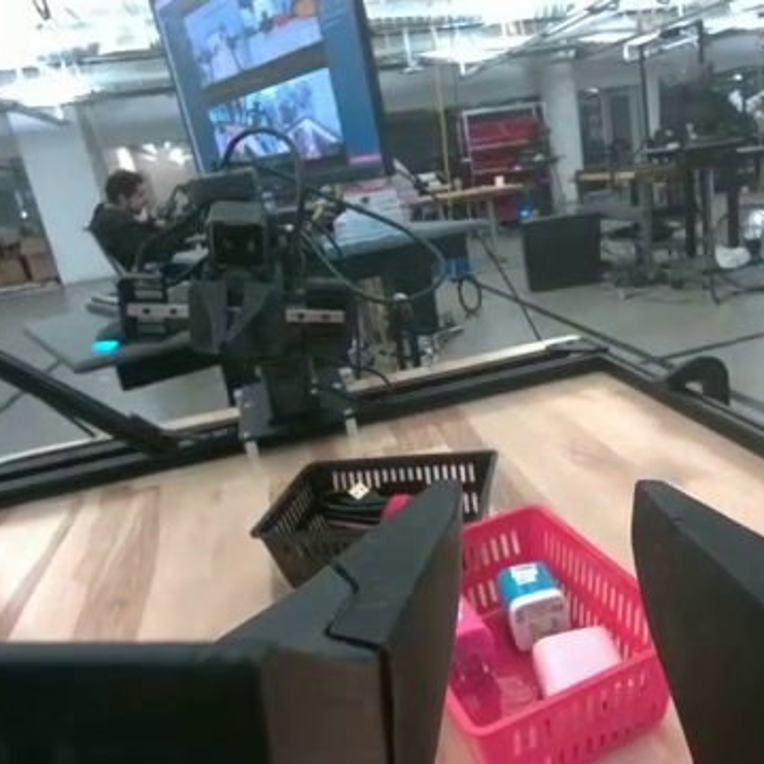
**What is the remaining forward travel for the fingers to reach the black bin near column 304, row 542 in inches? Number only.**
11.4

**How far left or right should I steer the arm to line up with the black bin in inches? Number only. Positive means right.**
-5.1

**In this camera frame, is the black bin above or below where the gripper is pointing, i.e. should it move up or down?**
down

